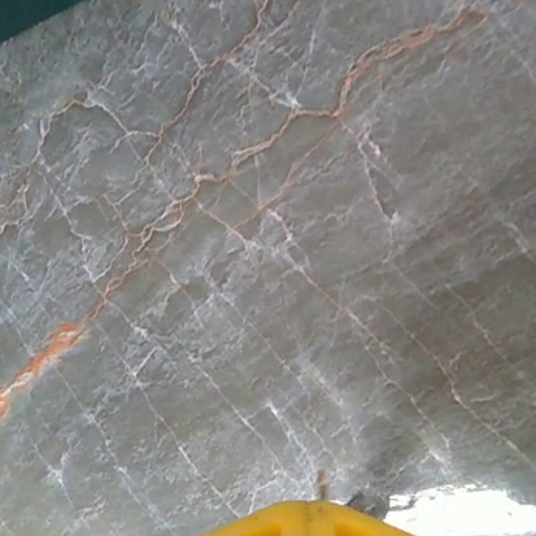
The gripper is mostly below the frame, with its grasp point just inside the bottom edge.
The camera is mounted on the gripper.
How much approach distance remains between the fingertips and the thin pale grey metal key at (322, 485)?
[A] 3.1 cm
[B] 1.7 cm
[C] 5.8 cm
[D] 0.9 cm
A
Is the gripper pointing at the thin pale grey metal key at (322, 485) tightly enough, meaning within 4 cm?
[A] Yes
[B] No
A
